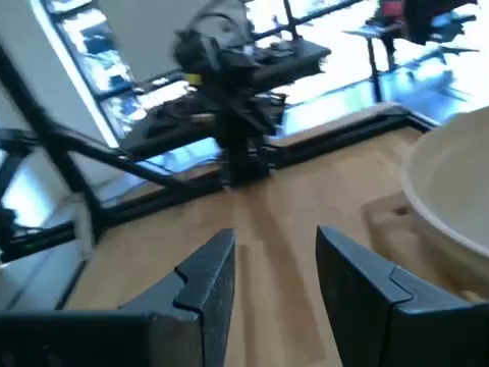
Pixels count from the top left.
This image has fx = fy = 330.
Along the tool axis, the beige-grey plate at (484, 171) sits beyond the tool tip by five inches.
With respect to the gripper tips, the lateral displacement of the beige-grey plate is six inches right.
